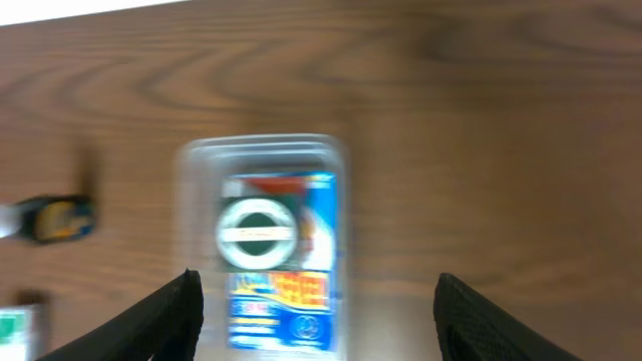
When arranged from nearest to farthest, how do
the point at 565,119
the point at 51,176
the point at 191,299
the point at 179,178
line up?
the point at 191,299
the point at 565,119
the point at 179,178
the point at 51,176

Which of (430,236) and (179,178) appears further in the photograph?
(179,178)

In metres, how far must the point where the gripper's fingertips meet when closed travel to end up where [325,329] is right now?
0.238

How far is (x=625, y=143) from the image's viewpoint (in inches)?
12.15

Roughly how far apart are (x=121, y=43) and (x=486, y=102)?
0.429 metres

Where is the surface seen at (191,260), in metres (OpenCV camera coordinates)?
(-0.143, 0.092, 0.366)

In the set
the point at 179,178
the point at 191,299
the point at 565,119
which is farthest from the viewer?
the point at 179,178

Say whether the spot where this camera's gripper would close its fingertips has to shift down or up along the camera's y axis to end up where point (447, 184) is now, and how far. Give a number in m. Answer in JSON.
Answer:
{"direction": "up", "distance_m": 0.030}

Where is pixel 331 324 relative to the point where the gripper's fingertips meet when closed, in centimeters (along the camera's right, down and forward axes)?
(1.3, 10.3, 21.2)

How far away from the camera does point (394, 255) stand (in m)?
0.333

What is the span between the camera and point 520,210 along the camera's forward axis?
0.318 metres

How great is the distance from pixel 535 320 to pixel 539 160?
154mm

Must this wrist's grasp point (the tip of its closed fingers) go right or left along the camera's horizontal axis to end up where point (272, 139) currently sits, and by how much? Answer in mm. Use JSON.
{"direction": "left", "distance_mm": 50}

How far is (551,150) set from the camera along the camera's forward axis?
0.318 m

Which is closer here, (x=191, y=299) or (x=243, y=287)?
(x=191, y=299)

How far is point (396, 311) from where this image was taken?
0.329 m

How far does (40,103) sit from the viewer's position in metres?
0.410

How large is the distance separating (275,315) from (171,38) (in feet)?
1.111

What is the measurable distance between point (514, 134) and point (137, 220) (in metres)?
0.422

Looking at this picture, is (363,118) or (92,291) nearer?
(363,118)

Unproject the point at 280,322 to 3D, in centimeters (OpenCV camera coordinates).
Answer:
(-3.6, 13.8, 31.3)

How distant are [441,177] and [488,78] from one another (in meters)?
0.113

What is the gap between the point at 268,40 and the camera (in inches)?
14.58

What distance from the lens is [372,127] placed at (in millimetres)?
346

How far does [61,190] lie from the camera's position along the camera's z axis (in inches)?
15.65

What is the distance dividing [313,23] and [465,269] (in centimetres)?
30.8

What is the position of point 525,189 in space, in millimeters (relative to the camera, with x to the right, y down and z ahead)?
(204, 10, 319)
